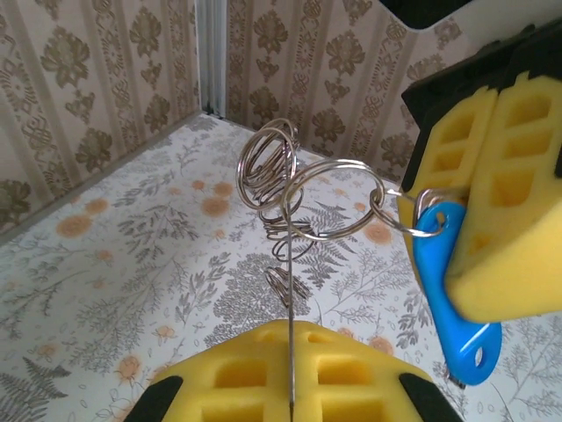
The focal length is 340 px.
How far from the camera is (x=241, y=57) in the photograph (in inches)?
26.03

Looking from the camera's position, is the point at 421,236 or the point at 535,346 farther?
the point at 535,346

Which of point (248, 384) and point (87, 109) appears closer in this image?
point (248, 384)

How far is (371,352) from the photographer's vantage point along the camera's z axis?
7.2 centimetres

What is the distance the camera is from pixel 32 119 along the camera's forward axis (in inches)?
16.45

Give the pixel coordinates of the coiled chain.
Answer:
(279, 230)

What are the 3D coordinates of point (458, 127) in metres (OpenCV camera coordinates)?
(0.054, -0.026, 0.106)

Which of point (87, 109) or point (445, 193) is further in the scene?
point (87, 109)

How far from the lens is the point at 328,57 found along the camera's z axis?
0.589m

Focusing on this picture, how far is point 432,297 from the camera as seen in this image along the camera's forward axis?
0.267 ft

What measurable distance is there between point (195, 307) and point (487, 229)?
0.347m

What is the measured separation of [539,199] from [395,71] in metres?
0.547

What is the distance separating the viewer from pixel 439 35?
49.9 cm

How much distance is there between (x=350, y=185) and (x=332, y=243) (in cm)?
13.7

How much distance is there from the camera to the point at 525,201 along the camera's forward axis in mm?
75

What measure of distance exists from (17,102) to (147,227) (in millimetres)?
205

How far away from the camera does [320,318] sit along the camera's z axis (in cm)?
38.6

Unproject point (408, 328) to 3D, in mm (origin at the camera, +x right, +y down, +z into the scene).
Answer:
(143, 134, 390)
